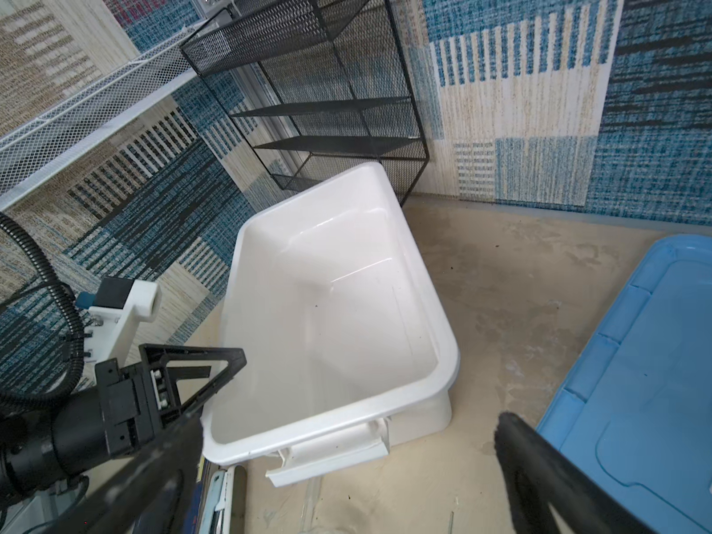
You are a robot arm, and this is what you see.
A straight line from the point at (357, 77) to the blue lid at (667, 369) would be 0.561 m long.
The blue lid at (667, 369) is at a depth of 0.309 m.
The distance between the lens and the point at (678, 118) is 0.348 m.
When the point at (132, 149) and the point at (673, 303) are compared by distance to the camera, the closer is the point at (673, 303).
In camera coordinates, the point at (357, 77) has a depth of 0.532 m.
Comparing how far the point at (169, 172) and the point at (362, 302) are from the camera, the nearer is the point at (362, 302).
